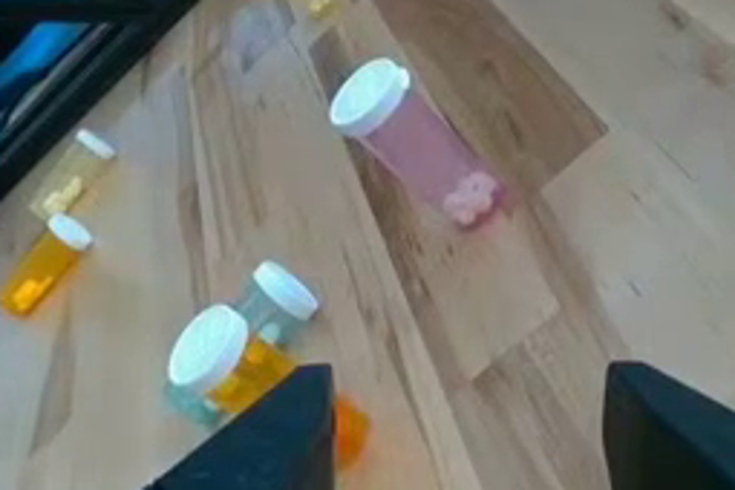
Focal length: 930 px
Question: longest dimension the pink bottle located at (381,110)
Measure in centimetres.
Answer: 6.8 centimeters

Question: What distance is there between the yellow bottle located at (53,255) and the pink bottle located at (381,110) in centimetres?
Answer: 33.5 centimeters

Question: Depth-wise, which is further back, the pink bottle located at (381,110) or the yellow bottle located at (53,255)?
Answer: the yellow bottle

